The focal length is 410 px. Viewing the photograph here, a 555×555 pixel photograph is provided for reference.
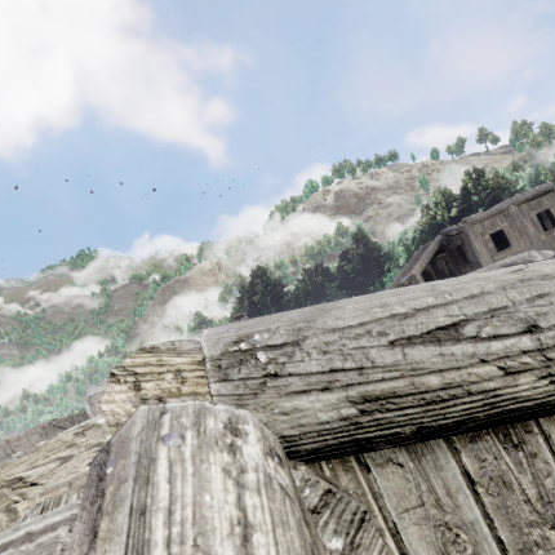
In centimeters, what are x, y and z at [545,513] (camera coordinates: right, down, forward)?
(70, 61, 97)

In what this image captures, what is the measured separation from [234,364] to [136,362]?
10.1 inches

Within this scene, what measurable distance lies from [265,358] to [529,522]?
808 mm

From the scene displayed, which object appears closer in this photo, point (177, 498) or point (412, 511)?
point (177, 498)

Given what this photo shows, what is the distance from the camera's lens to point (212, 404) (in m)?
0.80

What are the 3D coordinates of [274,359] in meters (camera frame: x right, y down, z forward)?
(-0.01, 0.21, 1.01)

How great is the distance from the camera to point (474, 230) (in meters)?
18.8

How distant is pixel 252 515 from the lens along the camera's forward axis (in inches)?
22.2

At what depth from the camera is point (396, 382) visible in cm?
95

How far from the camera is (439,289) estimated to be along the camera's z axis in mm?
1104

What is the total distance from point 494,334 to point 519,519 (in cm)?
49

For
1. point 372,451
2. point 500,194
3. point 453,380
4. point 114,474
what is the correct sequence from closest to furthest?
1. point 114,474
2. point 453,380
3. point 372,451
4. point 500,194

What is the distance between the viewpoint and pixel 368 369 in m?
0.96

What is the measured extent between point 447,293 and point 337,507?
60cm

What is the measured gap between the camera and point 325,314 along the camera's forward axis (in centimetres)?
108

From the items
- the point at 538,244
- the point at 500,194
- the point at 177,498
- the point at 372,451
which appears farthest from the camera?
the point at 500,194

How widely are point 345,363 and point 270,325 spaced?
0.22 meters

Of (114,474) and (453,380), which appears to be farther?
(453,380)

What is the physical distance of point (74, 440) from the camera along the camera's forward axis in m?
3.28

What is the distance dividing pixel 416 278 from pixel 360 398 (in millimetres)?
20870

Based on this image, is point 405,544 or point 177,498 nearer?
point 177,498

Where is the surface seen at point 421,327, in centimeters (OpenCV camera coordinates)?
(36, 13, 100)

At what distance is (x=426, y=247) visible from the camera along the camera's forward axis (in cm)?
2335
